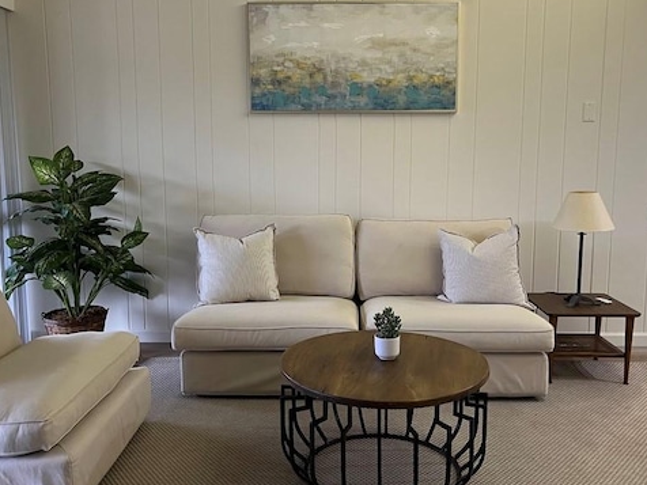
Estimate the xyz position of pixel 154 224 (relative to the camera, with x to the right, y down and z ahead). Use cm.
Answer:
(-108, -11, 419)

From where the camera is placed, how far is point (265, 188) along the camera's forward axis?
413cm

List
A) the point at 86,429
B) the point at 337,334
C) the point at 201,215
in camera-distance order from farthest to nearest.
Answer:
the point at 201,215
the point at 337,334
the point at 86,429

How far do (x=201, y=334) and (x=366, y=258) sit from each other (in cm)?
111

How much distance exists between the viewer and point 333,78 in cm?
399

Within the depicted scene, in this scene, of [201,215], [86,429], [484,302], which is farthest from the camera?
[201,215]

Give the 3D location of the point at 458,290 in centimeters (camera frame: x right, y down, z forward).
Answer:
(72, 25, 354)

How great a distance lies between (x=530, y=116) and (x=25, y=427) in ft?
10.6

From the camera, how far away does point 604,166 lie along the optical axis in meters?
4.06

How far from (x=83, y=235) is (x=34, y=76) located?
113 centimetres

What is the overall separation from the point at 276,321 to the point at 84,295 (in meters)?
1.65

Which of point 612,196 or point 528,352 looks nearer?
point 528,352

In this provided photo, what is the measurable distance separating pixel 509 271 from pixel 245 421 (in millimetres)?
1585

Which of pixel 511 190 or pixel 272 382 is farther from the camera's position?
pixel 511 190

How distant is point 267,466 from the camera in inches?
103

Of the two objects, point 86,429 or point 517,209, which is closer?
point 86,429

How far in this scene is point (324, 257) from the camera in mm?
3806

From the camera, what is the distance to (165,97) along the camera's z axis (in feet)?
13.3

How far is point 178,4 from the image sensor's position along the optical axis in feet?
13.1

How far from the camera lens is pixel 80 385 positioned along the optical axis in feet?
7.85

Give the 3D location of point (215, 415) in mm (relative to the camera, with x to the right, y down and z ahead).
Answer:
(-513, 818, 3134)

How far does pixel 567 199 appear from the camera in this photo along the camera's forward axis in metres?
3.72

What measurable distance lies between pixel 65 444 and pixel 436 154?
2.71 m
